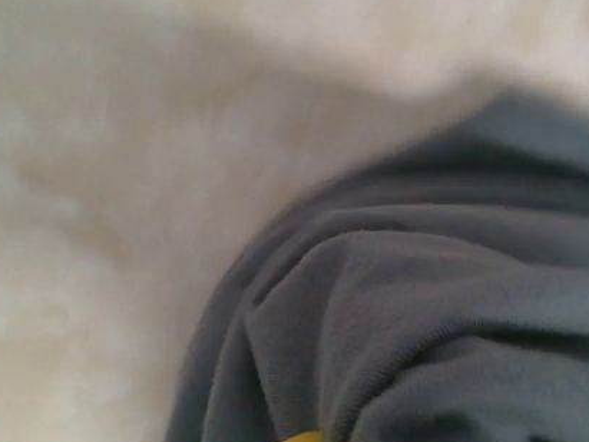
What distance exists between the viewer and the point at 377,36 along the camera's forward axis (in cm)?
25.2

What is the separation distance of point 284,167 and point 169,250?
0.185ft

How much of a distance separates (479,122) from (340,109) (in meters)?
0.064

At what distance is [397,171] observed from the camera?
24.3 centimetres

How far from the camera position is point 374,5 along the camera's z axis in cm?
25.4

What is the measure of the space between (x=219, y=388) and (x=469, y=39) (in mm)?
190

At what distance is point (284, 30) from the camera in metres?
0.244

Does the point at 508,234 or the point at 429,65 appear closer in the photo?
the point at 508,234

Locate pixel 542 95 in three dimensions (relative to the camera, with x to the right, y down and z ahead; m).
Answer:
(0.118, -0.059, 0.263)

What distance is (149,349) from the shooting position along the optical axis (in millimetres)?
210

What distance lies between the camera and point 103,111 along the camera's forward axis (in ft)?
0.735

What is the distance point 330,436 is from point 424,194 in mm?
168

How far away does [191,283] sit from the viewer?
8.57 inches

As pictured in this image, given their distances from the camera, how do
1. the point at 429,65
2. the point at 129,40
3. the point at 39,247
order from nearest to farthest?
the point at 39,247
the point at 129,40
the point at 429,65

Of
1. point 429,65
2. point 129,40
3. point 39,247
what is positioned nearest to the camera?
point 39,247

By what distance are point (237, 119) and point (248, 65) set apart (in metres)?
0.024

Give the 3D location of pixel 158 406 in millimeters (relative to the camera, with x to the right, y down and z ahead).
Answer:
(-50, 68, 207)

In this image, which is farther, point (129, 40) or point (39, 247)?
point (129, 40)

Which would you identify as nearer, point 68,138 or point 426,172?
point 68,138

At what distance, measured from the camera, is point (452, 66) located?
25.6 centimetres

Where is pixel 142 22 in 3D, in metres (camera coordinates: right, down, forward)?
(-0.060, -0.078, 0.233)

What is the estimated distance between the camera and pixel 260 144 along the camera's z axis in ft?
0.764

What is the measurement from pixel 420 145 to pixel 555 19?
101 millimetres
